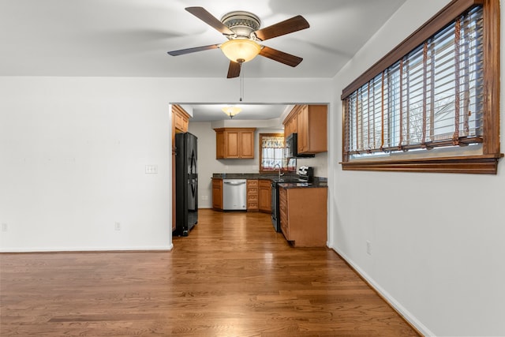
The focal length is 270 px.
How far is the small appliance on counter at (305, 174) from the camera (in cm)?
477.5
